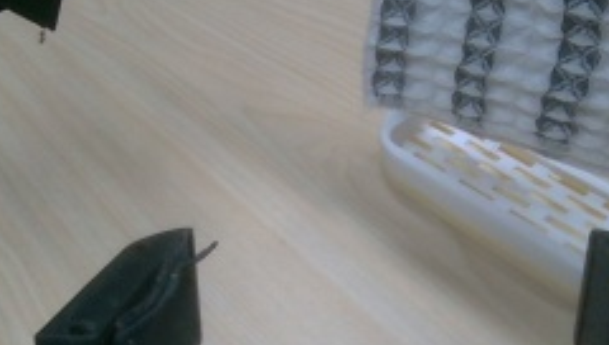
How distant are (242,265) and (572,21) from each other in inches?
7.21

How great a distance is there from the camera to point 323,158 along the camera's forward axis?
1.085 feet

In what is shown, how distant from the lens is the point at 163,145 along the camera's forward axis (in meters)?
0.357

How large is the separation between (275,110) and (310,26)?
0.104 m

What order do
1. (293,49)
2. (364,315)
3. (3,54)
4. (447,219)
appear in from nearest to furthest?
(364,315) → (447,219) → (293,49) → (3,54)

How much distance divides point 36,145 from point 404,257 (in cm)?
25.4

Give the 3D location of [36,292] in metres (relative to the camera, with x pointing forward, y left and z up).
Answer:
(0.285, 0.137, -0.062)

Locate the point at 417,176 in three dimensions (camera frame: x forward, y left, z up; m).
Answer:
(0.281, -0.058, -0.002)

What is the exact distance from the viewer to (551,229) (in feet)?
0.844

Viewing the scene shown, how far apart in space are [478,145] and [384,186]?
5.7cm

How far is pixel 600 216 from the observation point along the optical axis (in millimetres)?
259

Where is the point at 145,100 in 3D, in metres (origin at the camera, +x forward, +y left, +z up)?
(0.395, 0.109, 0.049)

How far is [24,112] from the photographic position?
402 mm

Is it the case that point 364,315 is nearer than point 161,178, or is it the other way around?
point 364,315

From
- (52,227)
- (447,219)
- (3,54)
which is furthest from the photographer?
(3,54)

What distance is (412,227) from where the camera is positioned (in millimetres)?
284

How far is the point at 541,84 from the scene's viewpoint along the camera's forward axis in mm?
203

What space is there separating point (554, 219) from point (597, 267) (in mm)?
187

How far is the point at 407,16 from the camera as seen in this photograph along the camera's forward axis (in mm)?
223

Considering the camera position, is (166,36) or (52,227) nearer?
(52,227)

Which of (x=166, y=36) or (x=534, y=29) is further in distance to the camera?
(x=166, y=36)

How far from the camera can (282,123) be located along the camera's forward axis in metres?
0.359

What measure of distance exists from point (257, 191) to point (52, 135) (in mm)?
157
